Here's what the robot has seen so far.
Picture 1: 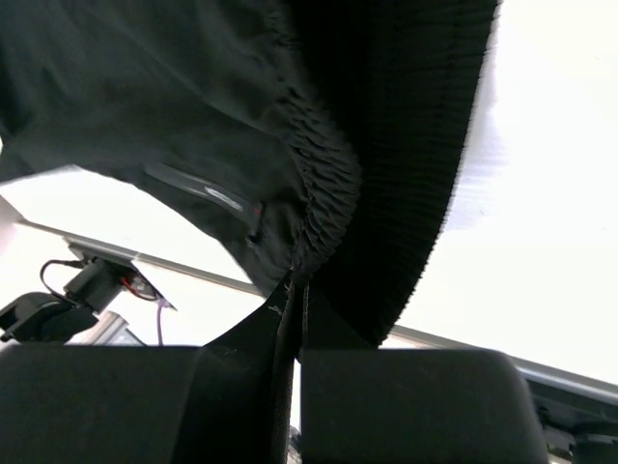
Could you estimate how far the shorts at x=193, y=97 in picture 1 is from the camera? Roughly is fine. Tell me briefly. Looks like 21 cm.
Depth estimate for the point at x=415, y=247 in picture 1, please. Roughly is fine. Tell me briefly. Depth: 15 cm.
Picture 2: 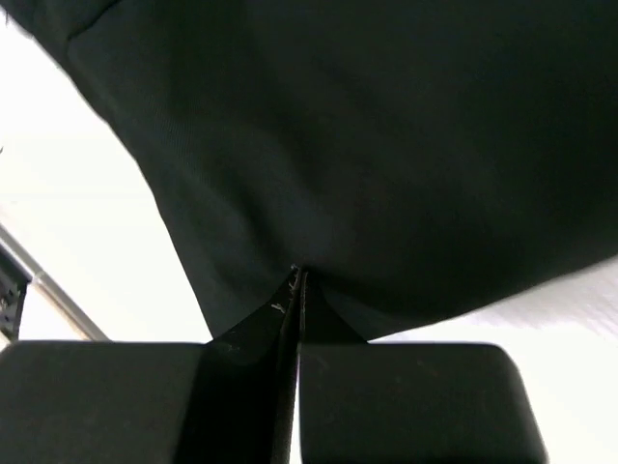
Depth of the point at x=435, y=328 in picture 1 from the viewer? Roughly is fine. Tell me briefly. Approximately 26 cm.
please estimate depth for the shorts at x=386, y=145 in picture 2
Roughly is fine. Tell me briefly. About 14 cm from the camera.
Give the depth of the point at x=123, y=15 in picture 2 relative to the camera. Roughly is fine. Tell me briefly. Its depth is about 17 cm.
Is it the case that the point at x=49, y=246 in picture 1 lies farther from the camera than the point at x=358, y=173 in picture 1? Yes
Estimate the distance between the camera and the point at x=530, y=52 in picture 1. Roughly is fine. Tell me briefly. It's about 12 cm away.
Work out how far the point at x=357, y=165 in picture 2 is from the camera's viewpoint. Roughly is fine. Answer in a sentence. The camera is 14 cm from the point at x=357, y=165 in picture 2.
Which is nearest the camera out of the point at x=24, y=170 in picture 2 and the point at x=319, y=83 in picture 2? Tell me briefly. the point at x=319, y=83 in picture 2
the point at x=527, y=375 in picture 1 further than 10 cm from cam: Yes
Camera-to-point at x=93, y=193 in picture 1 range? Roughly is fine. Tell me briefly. I'd say 39 cm.
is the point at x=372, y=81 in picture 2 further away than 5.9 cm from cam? Yes
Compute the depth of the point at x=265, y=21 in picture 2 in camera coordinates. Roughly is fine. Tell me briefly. It's roughly 14 cm from the lens.
